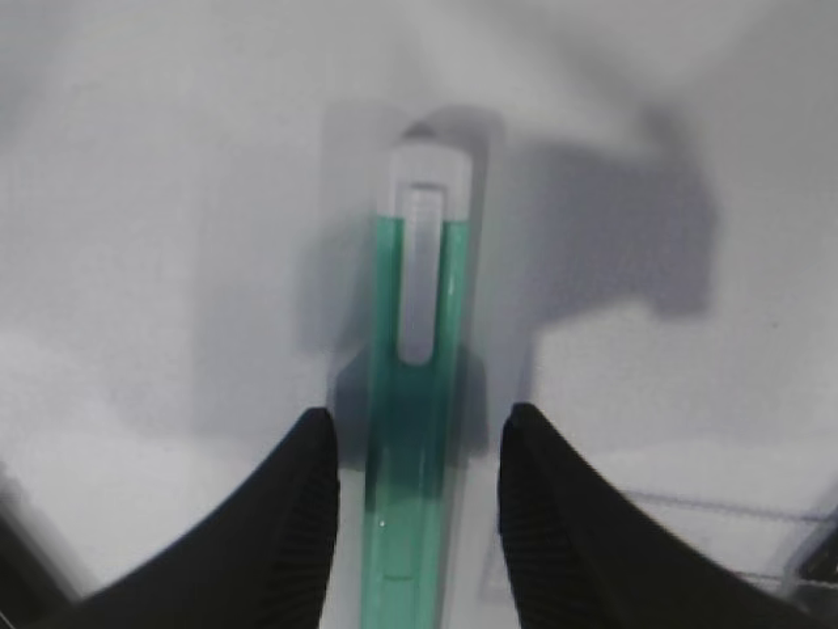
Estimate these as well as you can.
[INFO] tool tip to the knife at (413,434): 0.7 centimeters
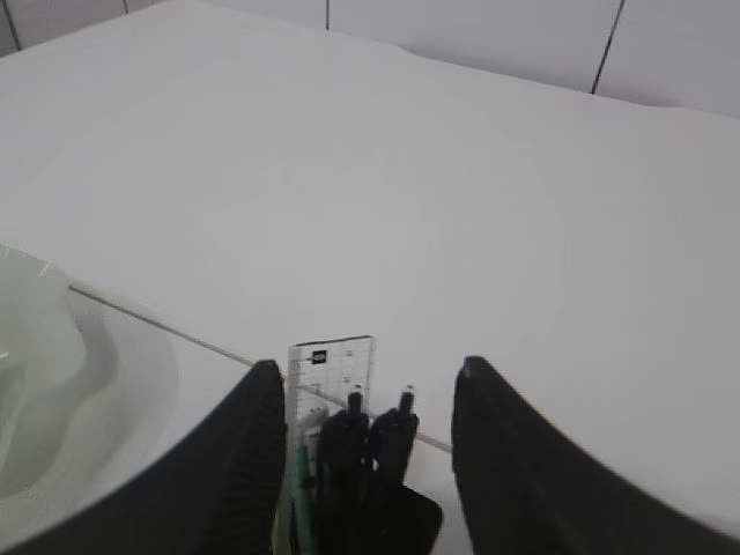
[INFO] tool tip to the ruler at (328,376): 7.1 centimeters
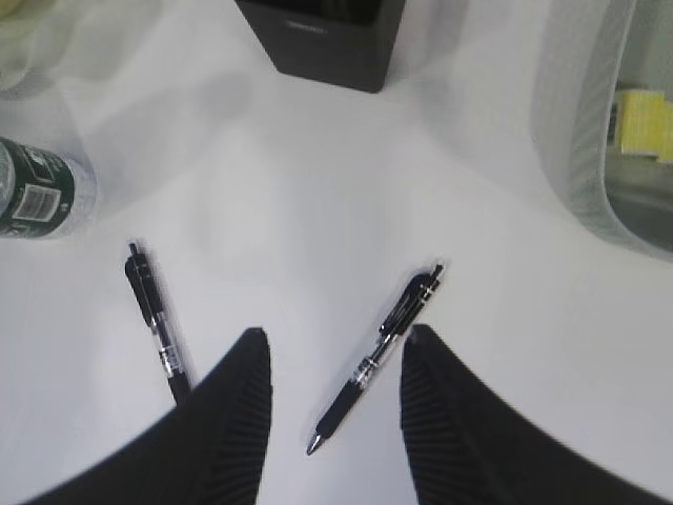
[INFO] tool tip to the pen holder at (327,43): 19.9 centimeters
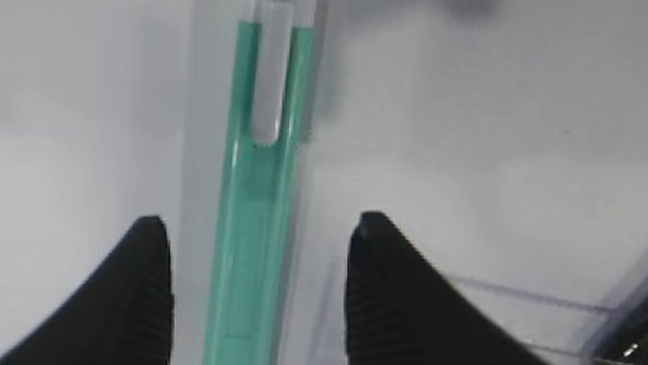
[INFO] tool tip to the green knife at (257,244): 3.2 centimeters
